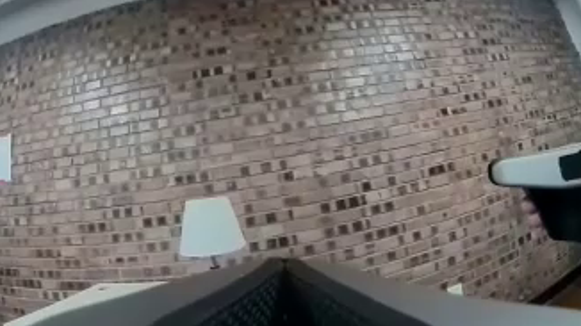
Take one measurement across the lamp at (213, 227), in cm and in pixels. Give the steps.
Actual size ≈ 19.1 cm
Endpoints: (210, 258), (217, 196)
Size in the image = √((217 − 210)² + (258 − 196)²) = 62 px
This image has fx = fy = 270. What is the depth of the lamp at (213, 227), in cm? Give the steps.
Distance = focal length × actual size / size in the image = 270 × 19.1 / 62 = 83.2 cm
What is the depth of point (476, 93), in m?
1.445
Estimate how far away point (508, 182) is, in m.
0.183
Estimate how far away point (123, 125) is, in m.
1.321
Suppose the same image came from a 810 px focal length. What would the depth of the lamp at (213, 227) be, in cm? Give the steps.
Distance = focal length × actual size / size in the image = 810 × 19.1 / 62 = 249.5 cm
